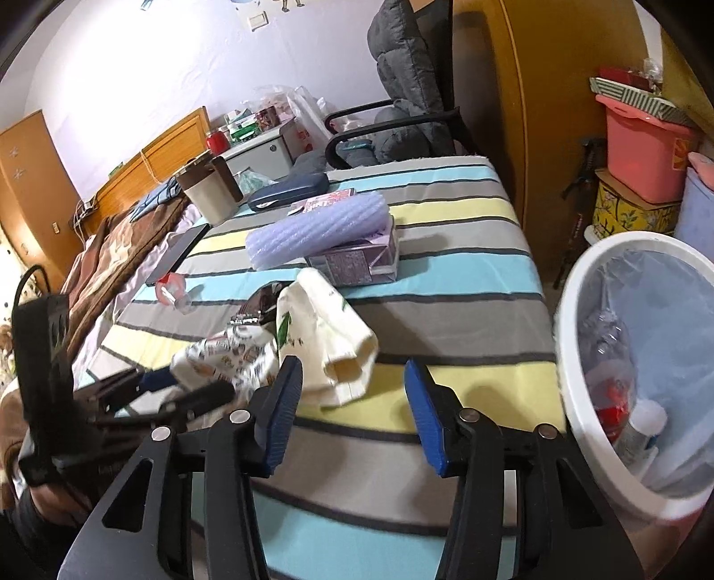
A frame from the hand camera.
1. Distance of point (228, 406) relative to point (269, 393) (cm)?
9.8 cm
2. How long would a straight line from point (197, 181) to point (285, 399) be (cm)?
46.2 cm
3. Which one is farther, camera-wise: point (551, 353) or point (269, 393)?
point (551, 353)
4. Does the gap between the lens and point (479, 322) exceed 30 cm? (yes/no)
no
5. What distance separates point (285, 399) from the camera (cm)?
9.5 cm
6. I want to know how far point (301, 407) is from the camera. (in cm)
16.8 cm
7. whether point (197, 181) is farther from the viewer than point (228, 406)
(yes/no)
yes
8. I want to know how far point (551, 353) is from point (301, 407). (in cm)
16.6 cm
